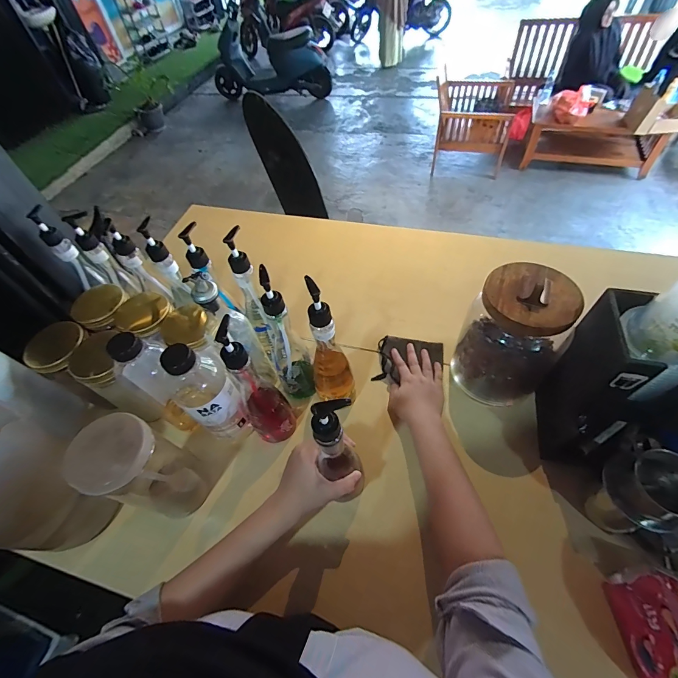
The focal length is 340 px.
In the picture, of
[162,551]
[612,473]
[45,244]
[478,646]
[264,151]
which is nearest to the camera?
[478,646]

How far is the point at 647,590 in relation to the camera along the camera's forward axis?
0.389 metres

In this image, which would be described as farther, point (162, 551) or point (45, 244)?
point (45, 244)

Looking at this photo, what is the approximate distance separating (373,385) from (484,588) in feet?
1.138

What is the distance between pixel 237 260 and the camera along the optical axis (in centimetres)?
51.1

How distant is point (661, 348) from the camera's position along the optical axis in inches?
14.54

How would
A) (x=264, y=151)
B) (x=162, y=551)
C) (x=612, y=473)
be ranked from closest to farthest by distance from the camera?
(x=612, y=473), (x=162, y=551), (x=264, y=151)

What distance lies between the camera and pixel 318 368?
0.542m

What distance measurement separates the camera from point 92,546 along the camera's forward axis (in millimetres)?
526

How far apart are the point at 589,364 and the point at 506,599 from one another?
0.289 metres

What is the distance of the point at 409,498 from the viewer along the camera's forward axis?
52.7 cm

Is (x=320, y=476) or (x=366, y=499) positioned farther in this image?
(x=366, y=499)

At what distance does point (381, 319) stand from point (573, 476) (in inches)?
16.68

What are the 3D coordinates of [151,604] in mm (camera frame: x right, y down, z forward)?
(-227, 321, 414)

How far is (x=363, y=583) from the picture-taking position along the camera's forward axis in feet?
1.559

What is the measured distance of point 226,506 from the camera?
539mm

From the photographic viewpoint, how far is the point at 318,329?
0.464m

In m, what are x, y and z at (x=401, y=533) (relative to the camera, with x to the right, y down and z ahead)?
(0.091, 0.283, 0.499)

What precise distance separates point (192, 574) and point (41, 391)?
0.402 metres

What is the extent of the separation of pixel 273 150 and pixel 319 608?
1101mm

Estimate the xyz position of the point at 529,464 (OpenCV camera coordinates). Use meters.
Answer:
(0.301, 0.199, 0.542)

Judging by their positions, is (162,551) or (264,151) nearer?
(162,551)

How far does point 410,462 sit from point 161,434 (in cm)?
44.3
